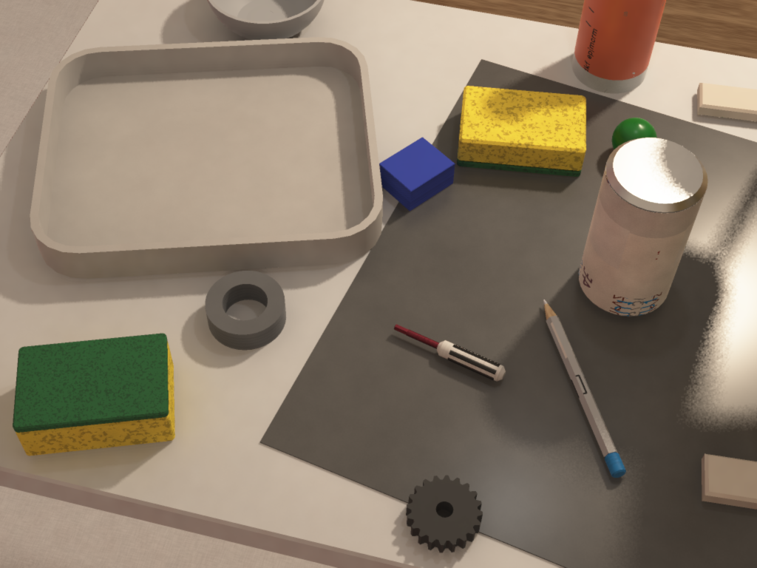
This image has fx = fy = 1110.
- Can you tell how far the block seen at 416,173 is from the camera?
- approximately 84.9 cm
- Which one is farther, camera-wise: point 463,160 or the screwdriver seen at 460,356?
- point 463,160
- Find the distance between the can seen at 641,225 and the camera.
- approximately 71.5 cm
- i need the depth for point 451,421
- approximately 74.4 cm
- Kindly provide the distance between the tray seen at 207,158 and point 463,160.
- approximately 20.4 cm
